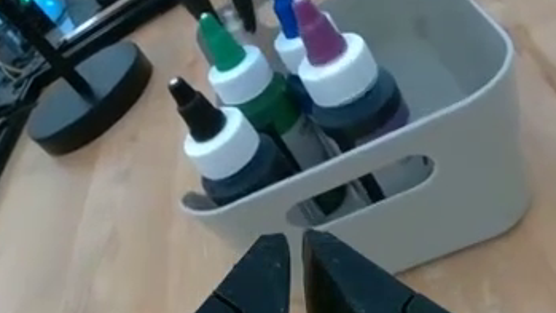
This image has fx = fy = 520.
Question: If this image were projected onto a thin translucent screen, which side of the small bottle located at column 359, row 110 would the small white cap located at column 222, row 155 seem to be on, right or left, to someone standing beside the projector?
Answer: left

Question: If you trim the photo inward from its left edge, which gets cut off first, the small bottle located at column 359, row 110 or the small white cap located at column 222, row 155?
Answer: the small white cap

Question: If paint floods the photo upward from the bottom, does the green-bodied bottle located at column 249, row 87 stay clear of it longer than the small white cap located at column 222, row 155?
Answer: yes

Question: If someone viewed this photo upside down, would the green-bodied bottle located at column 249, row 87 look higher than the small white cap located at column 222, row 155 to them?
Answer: no

